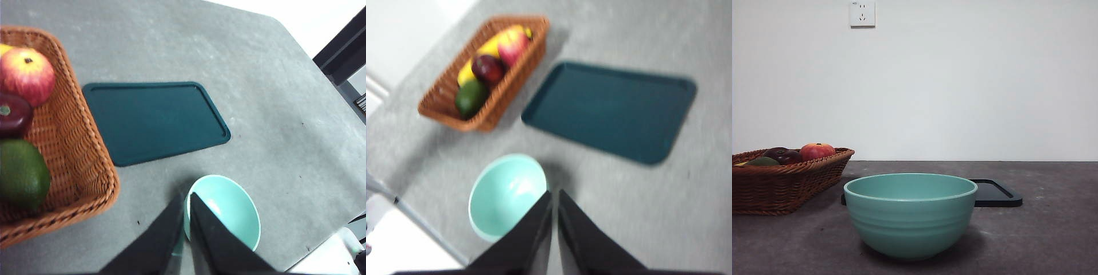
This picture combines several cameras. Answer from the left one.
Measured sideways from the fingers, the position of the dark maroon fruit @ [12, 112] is 197 mm left.
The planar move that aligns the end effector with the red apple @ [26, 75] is 197 mm left and 30 mm up.
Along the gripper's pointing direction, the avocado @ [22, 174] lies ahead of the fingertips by 138 mm.
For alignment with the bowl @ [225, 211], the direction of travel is right.
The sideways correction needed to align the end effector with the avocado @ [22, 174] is 173 mm left.
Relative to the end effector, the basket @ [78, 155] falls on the left.
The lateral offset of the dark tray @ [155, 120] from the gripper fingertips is 59 mm left.
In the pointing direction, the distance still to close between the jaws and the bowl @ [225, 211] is 239 mm.
